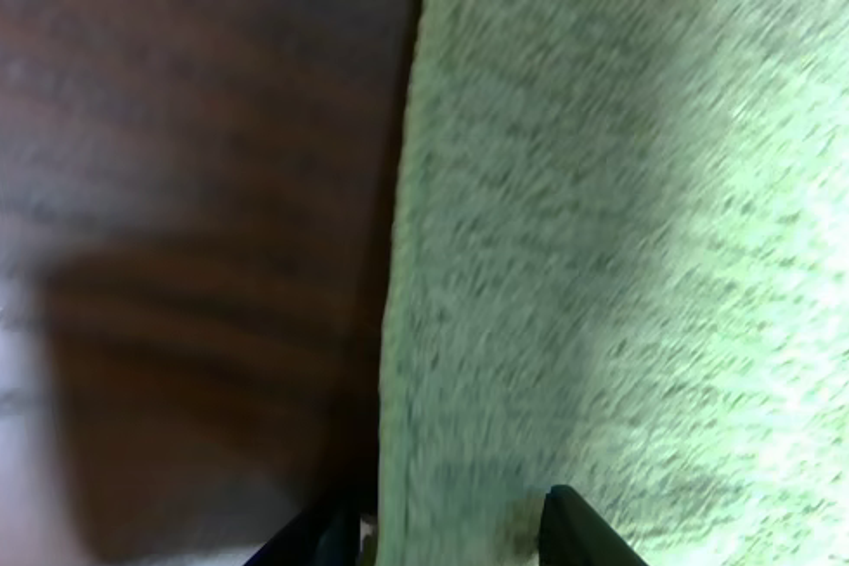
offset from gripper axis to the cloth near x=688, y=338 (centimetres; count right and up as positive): [4.7, 2.1]
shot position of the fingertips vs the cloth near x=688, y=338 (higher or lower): lower
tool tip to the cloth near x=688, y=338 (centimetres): 5.7
